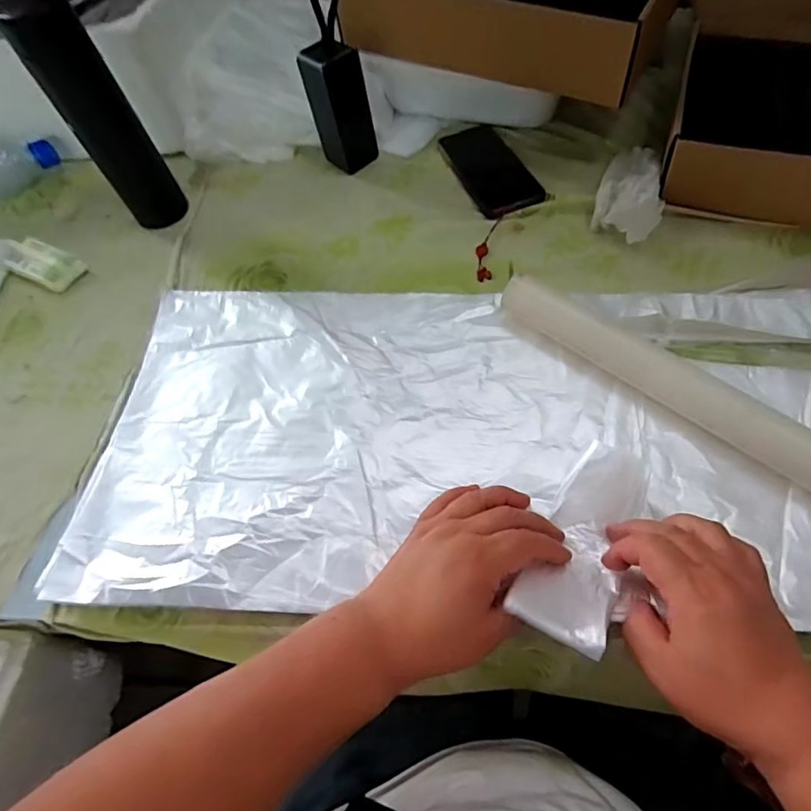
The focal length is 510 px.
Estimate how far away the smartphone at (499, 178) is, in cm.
63.2
